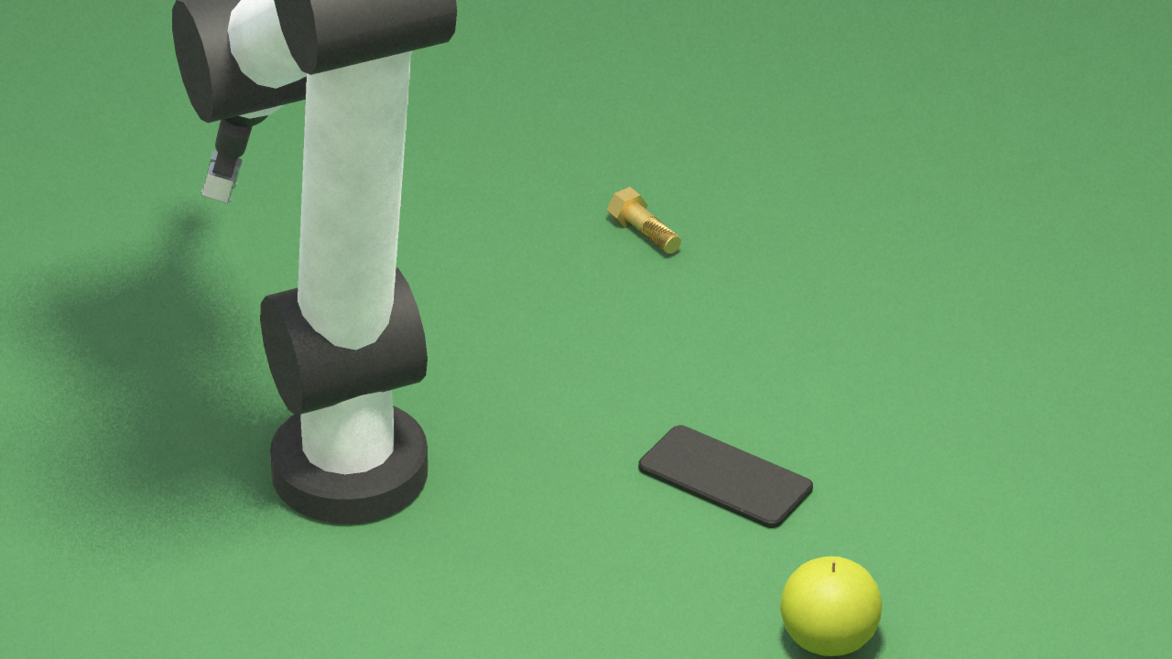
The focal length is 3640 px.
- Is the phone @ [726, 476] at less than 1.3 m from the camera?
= no
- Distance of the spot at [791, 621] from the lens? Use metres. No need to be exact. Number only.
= 2.9
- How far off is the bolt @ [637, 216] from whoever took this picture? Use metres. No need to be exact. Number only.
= 3.4
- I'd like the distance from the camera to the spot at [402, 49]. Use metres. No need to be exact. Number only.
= 2.7
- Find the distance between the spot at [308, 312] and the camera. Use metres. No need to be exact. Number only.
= 3.0
